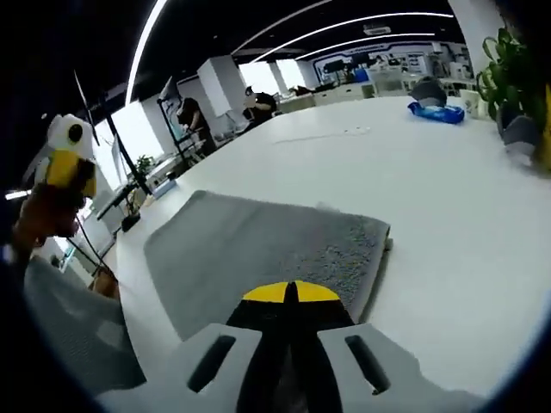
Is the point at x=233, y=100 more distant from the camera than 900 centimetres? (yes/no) No
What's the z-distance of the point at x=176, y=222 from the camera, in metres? Estimated at 0.326 metres.
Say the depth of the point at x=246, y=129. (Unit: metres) 2.564 metres.
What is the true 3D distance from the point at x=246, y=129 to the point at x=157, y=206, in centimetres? Best guess: 234.8 centimetres.
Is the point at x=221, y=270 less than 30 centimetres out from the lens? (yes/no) Yes
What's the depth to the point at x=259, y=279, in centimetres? Close to 15.3 centimetres.
